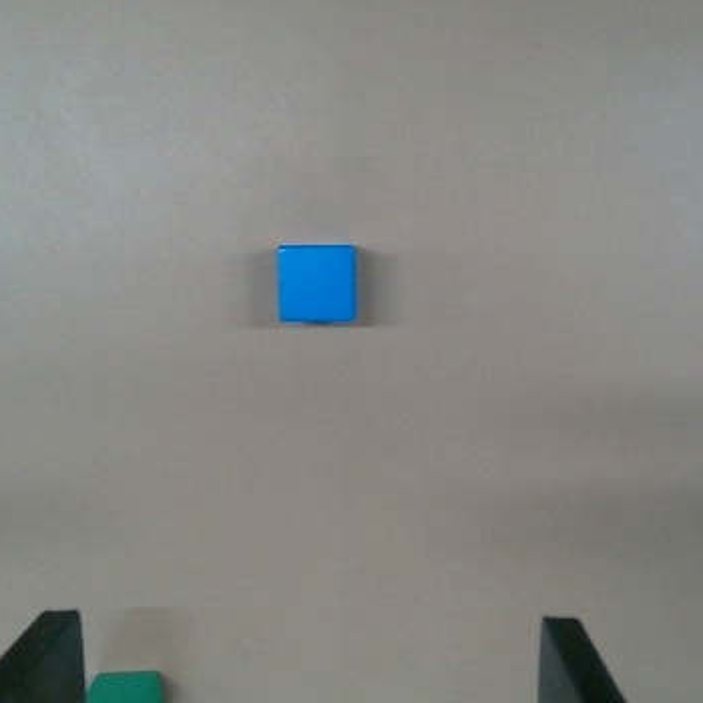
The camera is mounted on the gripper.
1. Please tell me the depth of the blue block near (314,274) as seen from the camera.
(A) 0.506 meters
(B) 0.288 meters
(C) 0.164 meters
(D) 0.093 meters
(A) 0.506 meters
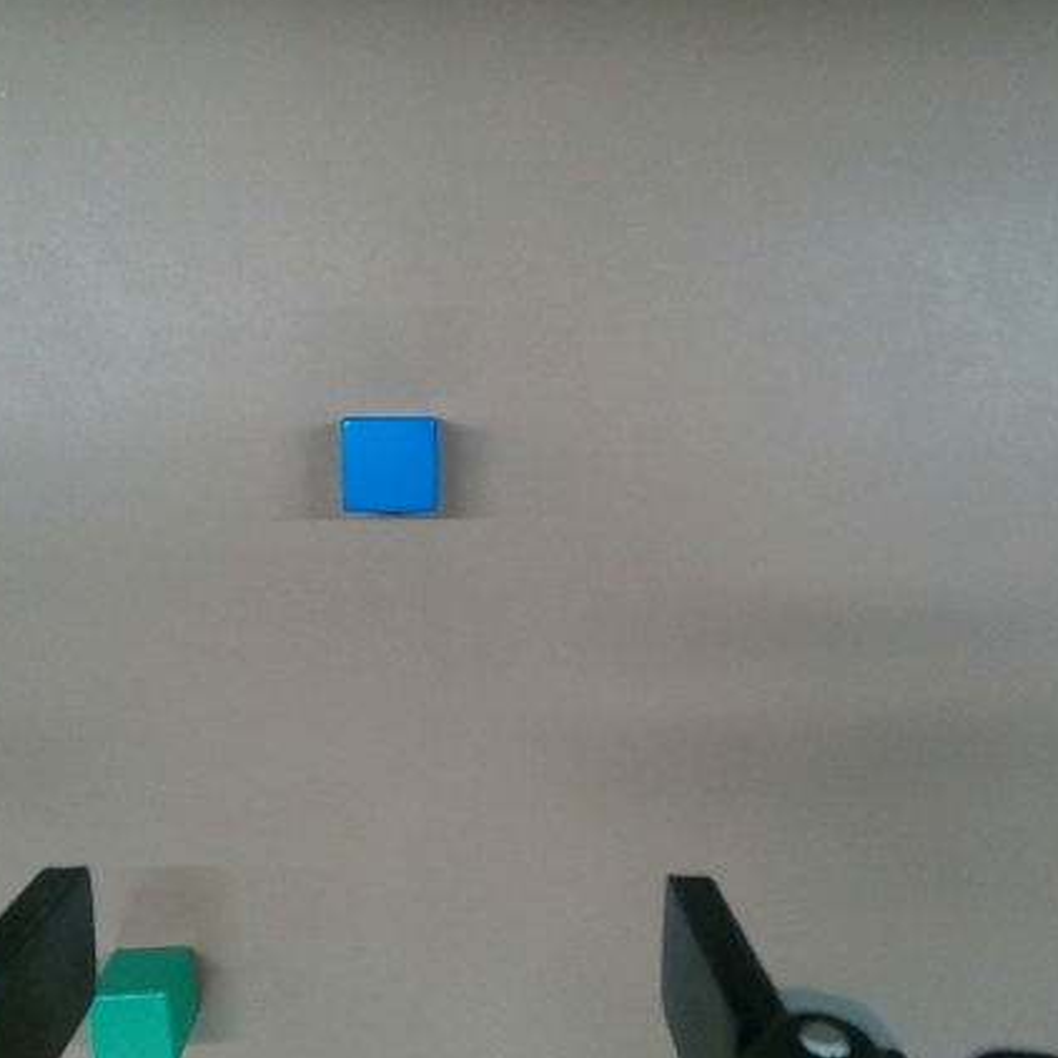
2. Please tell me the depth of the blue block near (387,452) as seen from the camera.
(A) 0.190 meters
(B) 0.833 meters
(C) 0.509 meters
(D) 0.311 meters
(C) 0.509 meters
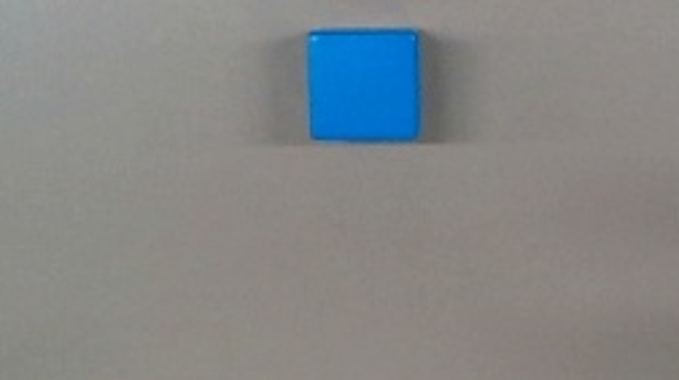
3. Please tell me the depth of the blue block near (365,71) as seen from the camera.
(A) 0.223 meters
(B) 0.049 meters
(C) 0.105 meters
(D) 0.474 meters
(D) 0.474 meters
